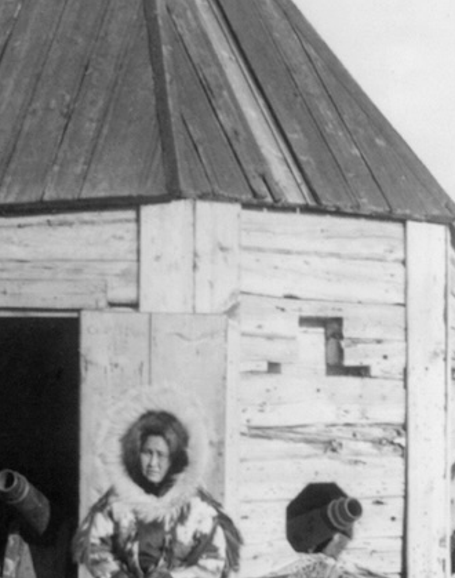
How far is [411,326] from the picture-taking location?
10321mm

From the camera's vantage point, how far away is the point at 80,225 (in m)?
9.20

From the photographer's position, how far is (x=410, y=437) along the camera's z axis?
10331mm

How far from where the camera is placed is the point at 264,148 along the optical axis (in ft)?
31.7

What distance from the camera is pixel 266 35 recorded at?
11.1 meters

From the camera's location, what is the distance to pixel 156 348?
889cm

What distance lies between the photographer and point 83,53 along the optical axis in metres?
10.1

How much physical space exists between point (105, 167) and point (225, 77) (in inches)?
53.5

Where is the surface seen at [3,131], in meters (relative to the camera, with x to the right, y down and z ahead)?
(-1.55, -1.09, 9.72)

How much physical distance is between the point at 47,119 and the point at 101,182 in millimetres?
883

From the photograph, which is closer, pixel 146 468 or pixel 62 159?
pixel 146 468

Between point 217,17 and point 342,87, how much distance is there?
123 centimetres

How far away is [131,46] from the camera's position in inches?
395

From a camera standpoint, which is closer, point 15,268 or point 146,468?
point 146,468

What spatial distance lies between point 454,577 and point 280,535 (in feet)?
9.31

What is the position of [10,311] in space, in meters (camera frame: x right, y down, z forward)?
(-1.43, 0.15, 9.31)

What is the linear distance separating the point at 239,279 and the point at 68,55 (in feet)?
7.38

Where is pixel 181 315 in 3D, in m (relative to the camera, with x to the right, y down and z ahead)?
(-0.29, 0.16, 8.93)

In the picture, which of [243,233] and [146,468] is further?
[243,233]

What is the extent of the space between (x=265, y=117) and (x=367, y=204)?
0.95m

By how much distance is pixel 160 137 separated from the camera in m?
9.21
